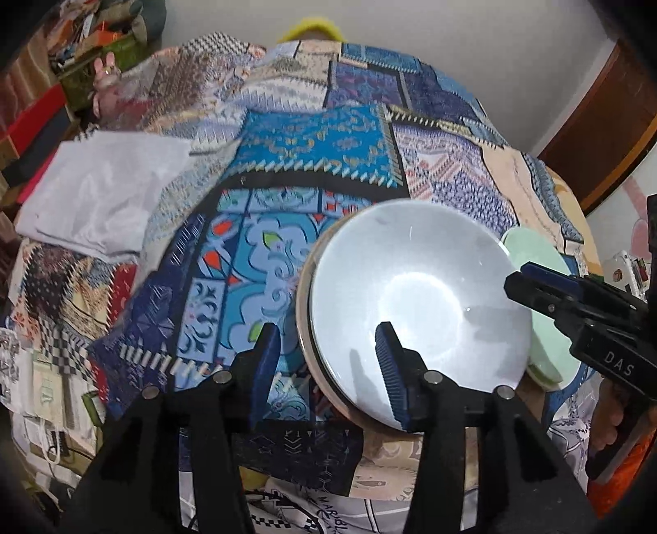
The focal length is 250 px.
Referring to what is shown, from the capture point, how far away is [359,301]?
15.9 centimetres

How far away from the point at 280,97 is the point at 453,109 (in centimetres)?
43.1

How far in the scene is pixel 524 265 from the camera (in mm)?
154

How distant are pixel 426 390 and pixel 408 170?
10.61 inches

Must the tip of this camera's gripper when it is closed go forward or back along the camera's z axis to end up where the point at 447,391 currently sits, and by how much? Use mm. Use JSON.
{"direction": "back", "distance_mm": 65}

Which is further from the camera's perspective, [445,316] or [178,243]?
[178,243]

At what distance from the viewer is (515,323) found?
5.32 inches

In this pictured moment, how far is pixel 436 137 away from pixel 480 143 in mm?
107

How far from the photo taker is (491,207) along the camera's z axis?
260 millimetres

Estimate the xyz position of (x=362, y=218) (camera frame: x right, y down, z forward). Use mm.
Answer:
(21, -29, 154)

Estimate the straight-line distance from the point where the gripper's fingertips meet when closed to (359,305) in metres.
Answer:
0.04

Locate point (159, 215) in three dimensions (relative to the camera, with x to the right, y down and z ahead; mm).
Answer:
(-217, -64, 265)

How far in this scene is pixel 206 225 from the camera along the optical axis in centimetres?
20.3

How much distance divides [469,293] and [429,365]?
0.06 metres

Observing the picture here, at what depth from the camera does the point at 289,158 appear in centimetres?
24.8

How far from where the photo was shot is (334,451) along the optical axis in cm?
13.3

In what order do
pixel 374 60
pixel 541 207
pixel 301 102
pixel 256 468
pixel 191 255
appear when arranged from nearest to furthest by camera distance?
pixel 256 468
pixel 191 255
pixel 541 207
pixel 301 102
pixel 374 60

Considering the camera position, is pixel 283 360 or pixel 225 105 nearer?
pixel 283 360

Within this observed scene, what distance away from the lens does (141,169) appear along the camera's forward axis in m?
0.35

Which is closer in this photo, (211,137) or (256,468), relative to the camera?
(256,468)

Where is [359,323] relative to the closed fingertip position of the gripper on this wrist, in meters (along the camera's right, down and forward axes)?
(0.019, 0.001, 0.023)

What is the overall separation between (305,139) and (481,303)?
24.7 cm

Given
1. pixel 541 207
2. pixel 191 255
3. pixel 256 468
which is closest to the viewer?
pixel 256 468

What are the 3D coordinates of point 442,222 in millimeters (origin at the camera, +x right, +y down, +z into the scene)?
(81, -31, 165)

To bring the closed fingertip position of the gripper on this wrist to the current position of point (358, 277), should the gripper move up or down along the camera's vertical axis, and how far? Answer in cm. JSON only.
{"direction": "up", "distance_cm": 2.7}

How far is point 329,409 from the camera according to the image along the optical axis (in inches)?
5.72

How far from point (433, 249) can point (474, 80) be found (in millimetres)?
1852
